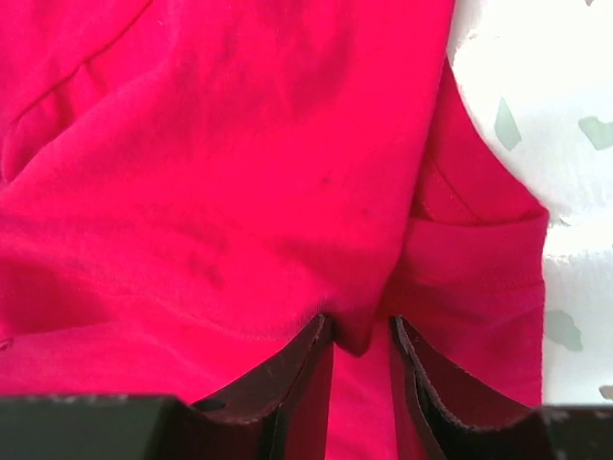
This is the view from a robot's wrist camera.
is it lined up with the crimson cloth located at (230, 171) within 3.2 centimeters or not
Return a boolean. False
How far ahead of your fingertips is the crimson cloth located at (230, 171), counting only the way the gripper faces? 0.04 meters
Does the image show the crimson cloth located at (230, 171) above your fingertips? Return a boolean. True
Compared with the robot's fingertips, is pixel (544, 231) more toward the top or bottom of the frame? Top
